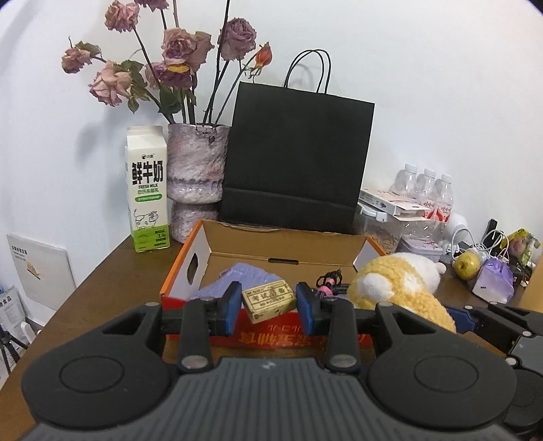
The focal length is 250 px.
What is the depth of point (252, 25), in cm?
43.1
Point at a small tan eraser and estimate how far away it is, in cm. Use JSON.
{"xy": [270, 299], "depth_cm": 14.7}
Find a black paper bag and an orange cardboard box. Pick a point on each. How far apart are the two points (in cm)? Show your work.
Black paper bag: at (295, 163), depth ≈ 44.5 cm
Orange cardboard box: at (217, 258), depth ≈ 46.1 cm
Gap across the image ≈ 22.4 cm
Depth gap = 46.1 − 44.5 = 1.6 cm
Distance = √(gap across the image² + depth gap²) = √(22.4² + 1.6²) = 22.5 cm
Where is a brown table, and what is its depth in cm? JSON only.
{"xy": [112, 271], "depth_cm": 37.1}
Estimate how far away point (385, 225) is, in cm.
47.6
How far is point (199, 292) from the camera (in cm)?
34.5
